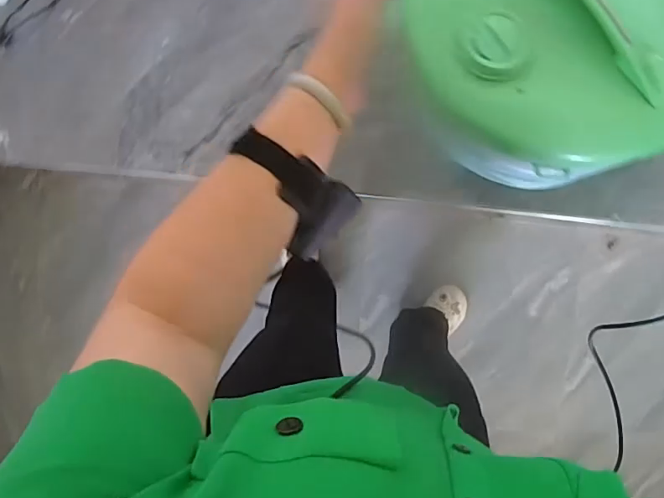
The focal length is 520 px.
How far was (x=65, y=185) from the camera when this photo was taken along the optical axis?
1712 millimetres

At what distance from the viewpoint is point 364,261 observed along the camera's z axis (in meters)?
1.473

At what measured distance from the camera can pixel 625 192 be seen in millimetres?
561

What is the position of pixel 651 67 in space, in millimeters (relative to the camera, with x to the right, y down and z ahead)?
(228, -131, 305)

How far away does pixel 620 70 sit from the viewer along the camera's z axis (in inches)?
12.56

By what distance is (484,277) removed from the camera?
140.6 centimetres

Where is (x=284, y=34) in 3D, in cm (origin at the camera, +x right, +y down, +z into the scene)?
(-7.3, -28.9, 66.0)

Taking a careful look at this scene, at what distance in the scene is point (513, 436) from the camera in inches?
55.03

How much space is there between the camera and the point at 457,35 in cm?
33.9

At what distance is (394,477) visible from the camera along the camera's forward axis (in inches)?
8.24

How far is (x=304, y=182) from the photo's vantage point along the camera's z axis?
0.375 meters

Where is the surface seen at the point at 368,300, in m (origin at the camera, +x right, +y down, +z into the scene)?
(0.104, 0.149, 1.491)
